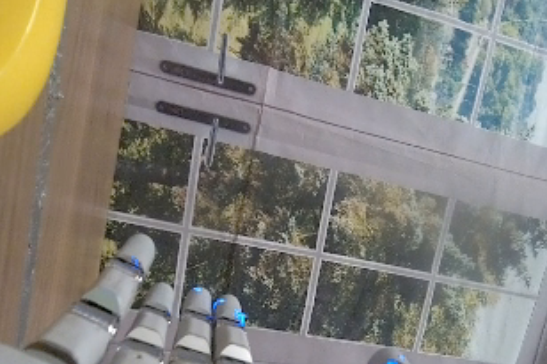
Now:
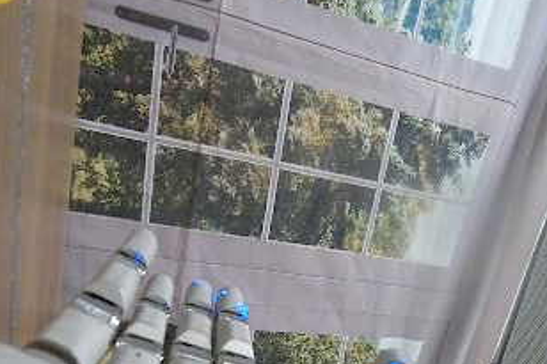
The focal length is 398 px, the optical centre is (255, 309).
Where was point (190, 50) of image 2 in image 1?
[230, 142]
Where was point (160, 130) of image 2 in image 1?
[195, 221]
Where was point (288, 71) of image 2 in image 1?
[333, 161]
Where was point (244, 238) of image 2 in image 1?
[280, 333]
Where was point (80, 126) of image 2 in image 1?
[113, 219]
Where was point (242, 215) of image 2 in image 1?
[279, 308]
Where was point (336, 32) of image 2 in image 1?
[385, 121]
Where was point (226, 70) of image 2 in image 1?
[267, 160]
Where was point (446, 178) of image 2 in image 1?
[510, 269]
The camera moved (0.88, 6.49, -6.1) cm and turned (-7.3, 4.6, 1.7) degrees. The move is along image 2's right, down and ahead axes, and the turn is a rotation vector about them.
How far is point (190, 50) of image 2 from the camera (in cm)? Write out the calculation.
Match in image 1: (230, 142)
Lens distortion: small, but non-square pixels can throw off triangulation
Depth ≈ 56.3 cm
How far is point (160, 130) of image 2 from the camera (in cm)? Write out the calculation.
Match in image 1: (195, 221)
Lens distortion: small, but non-square pixels can throw off triangulation
Depth ≈ 58.3 cm
